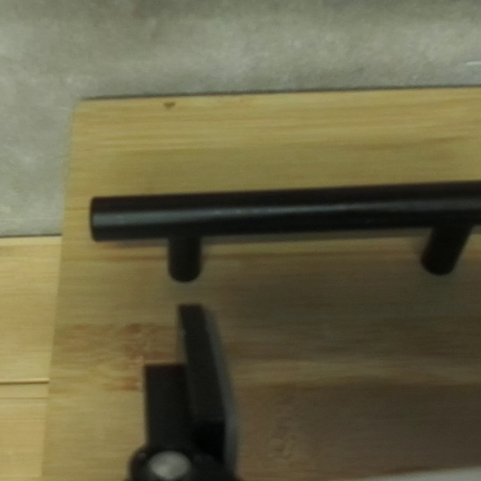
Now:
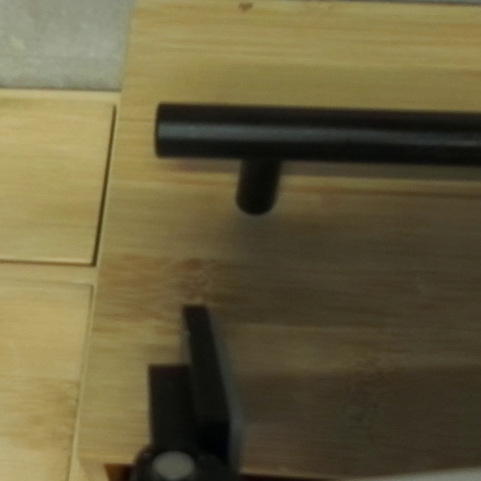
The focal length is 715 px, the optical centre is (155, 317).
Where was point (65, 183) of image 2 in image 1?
[46, 316]
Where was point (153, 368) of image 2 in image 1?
on the gripper
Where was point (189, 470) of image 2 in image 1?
on the gripper
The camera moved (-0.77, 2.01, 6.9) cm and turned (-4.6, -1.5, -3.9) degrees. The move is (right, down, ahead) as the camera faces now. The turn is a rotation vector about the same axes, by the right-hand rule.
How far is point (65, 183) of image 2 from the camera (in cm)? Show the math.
Same point in image 1: (46, 316)
Lens distortion: small
Corrected for the turn = (46, 316) rotated by (4.6, 1.5, 3.9) degrees = (67, 252)
Parallax in y = 252 − 183 = 69 px
Pixels from centre = 252 − 317 = -65 px
Depth = (focal length × move down − pixels from centre × move ahead) ÷ parallax = (715 × 2.01 − (-65) × 6.9) ÷ 69 = (1437.15 − (-448.5)) ÷ 69 = 1885.65 ÷ 69 = 27.3 cm
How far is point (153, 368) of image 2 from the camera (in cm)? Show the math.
Same point in image 1: it moves with the camera, so can't triangulate
Depth ≈ 13.8 cm
